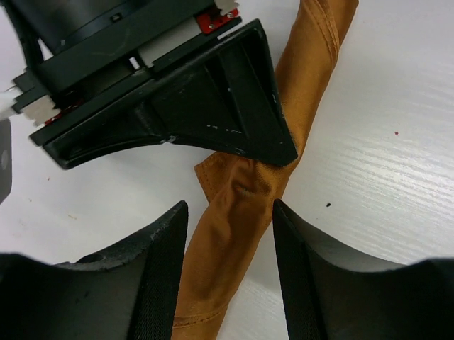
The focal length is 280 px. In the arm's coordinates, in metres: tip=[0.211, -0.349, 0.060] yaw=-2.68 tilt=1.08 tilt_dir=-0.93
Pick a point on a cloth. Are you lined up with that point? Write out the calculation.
Cloth: at (242, 187)
Where the gripper would land if lowered vertically: (239, 207)
Gap right in the image ≈ 0.002 m
Gap up in the image ≈ 0.013 m
Image right, in the arm's axes = (cos(yaw), sin(yaw)) = (cos(-2.68), sin(-2.68)) = (-0.895, -0.445)
Image up, in the arm's axes = (-sin(yaw), cos(yaw)) = (0.445, -0.895)
Move = gap right × image right + gap up × image up = 0.002 × (-0.895, -0.445) + 0.013 × (0.445, -0.895) = (0.004, -0.013) m
Target = tip + move = (0.211, -0.349) + (0.004, -0.013) = (0.215, -0.362) m
Length of the move = √(0.004² + (-0.013)²) = 0.014 m
Lined up (within 0.02 m)? 0.014 < 0.02, so yes
